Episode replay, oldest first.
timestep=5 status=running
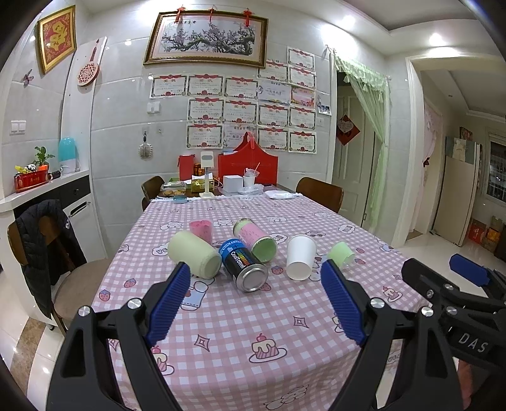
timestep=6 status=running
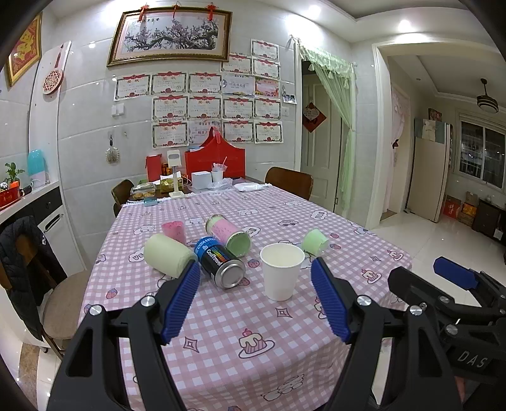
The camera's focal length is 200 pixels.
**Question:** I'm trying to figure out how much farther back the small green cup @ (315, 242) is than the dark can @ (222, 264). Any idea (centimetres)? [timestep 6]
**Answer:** ~11.1cm.

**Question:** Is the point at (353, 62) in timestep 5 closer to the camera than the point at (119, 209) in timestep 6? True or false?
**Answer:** False.

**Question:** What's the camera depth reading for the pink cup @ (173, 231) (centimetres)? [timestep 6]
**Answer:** ~44.8cm.

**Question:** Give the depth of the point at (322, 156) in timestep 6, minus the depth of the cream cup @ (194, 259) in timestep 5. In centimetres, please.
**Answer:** 208.8cm.

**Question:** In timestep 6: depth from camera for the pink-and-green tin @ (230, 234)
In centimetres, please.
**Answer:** ~43.5cm.

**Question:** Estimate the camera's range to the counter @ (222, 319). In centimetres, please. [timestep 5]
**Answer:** ~28.0cm.

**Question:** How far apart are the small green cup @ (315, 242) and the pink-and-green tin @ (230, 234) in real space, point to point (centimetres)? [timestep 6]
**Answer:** ~19.9cm.

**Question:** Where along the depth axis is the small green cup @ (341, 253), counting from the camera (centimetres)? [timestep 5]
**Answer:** ~41.1cm.

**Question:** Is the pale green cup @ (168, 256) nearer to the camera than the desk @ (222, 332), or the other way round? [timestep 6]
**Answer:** The desk.

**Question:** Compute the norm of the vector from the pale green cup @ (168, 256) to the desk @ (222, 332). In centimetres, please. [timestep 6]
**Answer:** ~17.7cm.

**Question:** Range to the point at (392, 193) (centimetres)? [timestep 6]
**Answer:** ~276.7cm.

